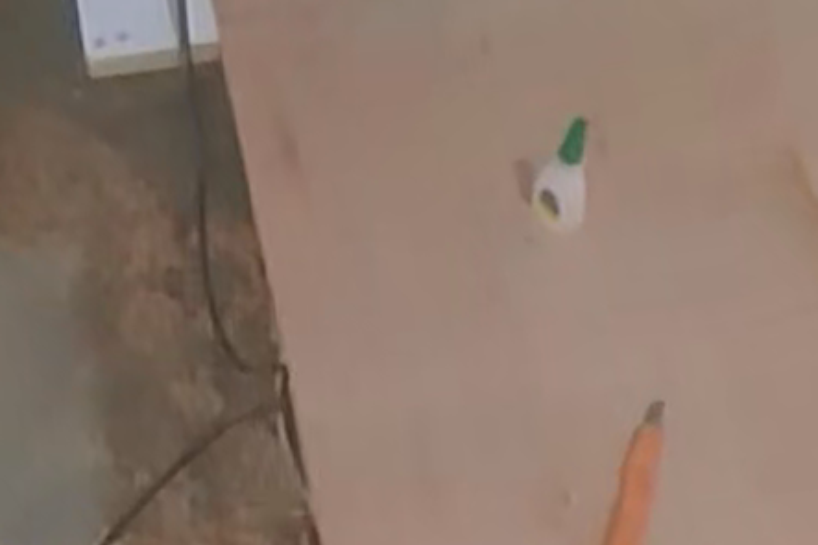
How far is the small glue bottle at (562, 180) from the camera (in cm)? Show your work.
Edges: (573, 117), (571, 230)
Physical size ≈ 6.4 cm
Size in the image = √((573 - 571)² + (230 - 117)²) = 113 px
Focal length ≈ 1430 px
Depth = focal length · physical size / size in the image = 1430 · 6.4 / 113 = 81.0 cm
